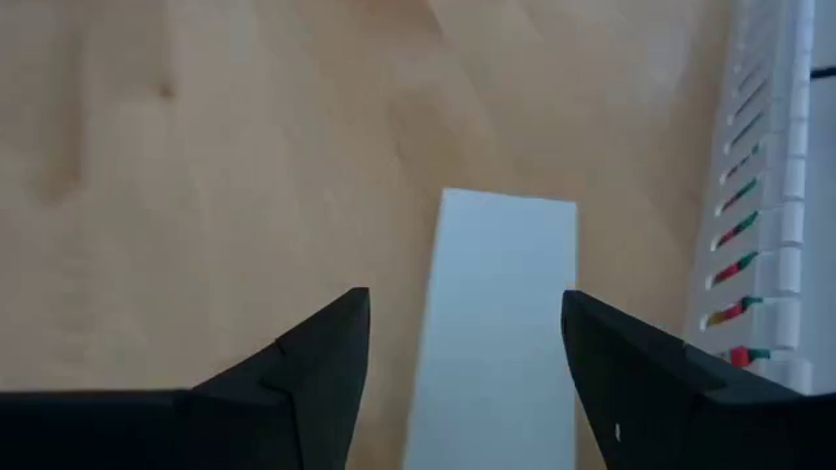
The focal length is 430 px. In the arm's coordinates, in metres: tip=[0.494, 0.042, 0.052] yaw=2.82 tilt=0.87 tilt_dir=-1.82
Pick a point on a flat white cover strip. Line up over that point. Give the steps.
Flat white cover strip: at (503, 313)
Where the gripper would land: (463, 348)
Error right in the picture ~ 0.015 m
Error up in the picture ~ 0.012 m
Picture right, in the arm's axes = (cos(yaw), sin(yaw)) = (cos(2.82), sin(2.82)) = (-0.949, 0.316)
Picture up, in the arm's axes = (-sin(yaw), cos(yaw)) = (-0.316, -0.949)
Move = error right * picture right + error up * picture up = 0.015 * (-0.949, 0.316) + 0.012 * (-0.316, -0.949) = (-0.018, -0.007) m
New position = tip + move = (0.494, 0.042) + (-0.018, -0.007) = (0.476, 0.035) m
Length of the move = sqrt((-0.018)**2 + (-0.007)**2) = 0.019 m
Lined up to begin with (within 0.02 m)? 0.019 < 0.02, so yes
